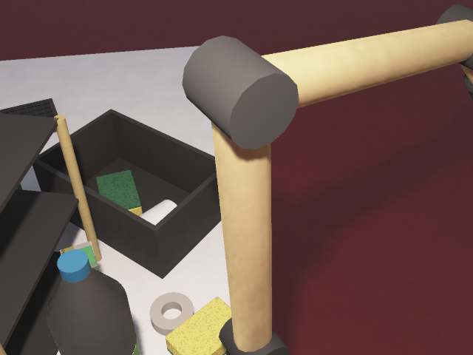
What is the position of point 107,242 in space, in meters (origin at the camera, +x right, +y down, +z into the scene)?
(-0.233, 0.118, 0.939)

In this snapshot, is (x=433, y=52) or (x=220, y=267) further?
(x=220, y=267)

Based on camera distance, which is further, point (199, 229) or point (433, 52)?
point (199, 229)

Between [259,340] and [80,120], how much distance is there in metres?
0.791

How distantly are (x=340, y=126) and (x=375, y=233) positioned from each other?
2.206 ft

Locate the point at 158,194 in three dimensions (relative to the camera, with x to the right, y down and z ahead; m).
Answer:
(-0.156, 0.033, 1.041)

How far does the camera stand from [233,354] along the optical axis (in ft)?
2.220

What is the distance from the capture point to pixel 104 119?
1.042m

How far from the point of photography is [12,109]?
1.237 metres

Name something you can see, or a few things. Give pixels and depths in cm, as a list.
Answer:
- bottle (89,310): 53.6 cm
- sponge (120,190): 100.7 cm

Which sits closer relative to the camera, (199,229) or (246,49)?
(246,49)

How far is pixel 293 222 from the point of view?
1.967 meters

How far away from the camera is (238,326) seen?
0.627 m

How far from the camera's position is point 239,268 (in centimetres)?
53.9

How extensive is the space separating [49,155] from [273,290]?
3.280 feet

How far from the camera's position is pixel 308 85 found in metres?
0.435

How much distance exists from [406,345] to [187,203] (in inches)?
41.58

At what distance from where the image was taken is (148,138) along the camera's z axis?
1.022 m
